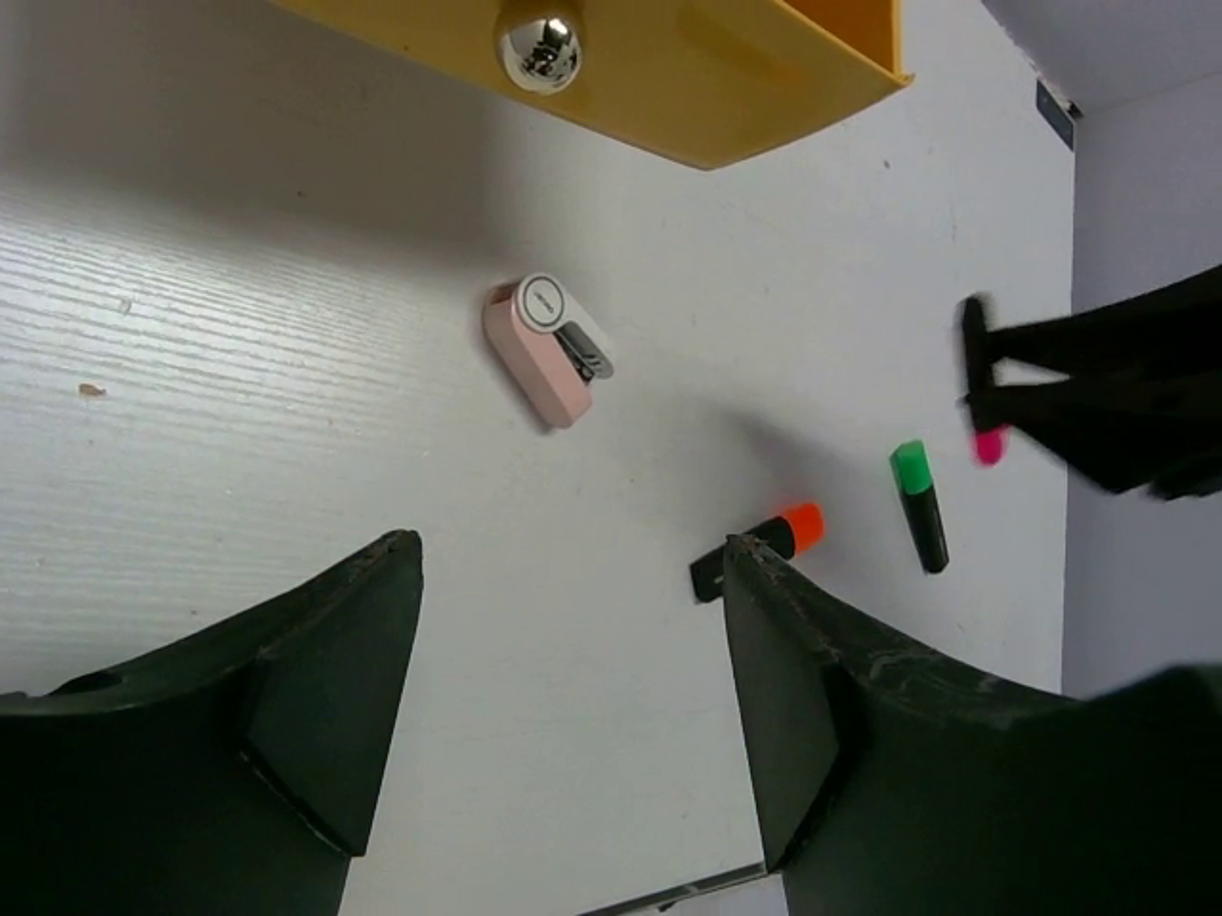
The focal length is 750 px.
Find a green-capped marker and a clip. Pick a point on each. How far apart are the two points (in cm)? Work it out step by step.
Green-capped marker: at (909, 466), depth ≈ 54.3 cm
Clip: at (548, 342), depth ≈ 32.1 cm
Gap across the image ≈ 25.3 cm
Depth gap = 54.3 - 32.1 = 22.2 cm
Distance = sqrt(gap across the image^2 + depth gap^2) = sqrt(25.3^2 + 22.2^2) = 33.7 cm
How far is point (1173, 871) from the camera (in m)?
0.038
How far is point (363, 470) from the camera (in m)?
0.293
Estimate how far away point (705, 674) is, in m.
0.416
